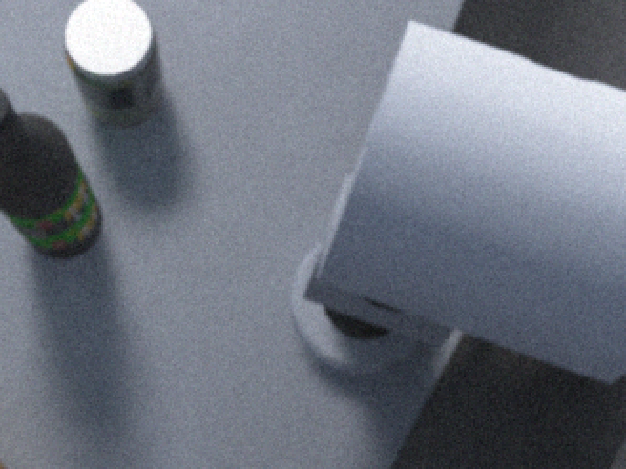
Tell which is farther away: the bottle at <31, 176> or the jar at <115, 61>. jar
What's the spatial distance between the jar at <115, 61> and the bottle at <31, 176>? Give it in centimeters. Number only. 16.4
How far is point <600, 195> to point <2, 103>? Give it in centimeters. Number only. 43.6
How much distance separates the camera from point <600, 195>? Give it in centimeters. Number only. 31.1
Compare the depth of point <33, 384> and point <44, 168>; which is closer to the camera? point <44, 168>
